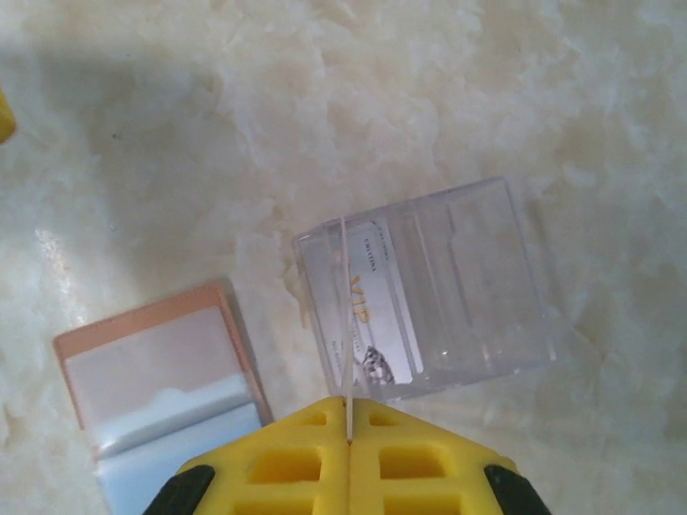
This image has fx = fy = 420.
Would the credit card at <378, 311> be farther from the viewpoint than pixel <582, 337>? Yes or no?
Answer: no
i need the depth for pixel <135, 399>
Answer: ~24.7 centimeters
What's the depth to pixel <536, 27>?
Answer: ~30.0 centimeters
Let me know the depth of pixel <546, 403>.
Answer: ~28.2 centimeters
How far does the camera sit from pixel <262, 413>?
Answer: ~26.2 centimeters
